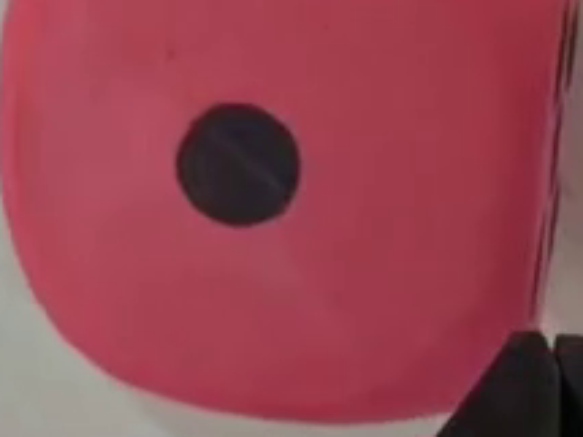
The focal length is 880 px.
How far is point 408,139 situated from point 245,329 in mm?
36

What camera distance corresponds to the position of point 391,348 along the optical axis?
0.124m

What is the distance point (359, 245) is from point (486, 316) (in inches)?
0.80

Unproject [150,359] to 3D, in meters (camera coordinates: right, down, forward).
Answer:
(-0.019, 0.020, 0.134)

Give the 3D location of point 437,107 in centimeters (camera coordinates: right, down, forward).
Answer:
(2.0, -1.5, 11.7)

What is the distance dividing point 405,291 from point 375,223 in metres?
0.010

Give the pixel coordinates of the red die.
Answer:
[291, 134]

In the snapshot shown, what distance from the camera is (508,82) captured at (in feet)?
0.379

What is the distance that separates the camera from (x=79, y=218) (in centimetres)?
13.4

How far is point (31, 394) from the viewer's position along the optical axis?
0.246m

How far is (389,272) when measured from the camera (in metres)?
0.121

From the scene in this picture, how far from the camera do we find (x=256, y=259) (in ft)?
0.412

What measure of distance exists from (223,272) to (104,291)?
0.73 inches

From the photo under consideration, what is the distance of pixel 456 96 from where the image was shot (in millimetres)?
117

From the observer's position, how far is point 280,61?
0.120m
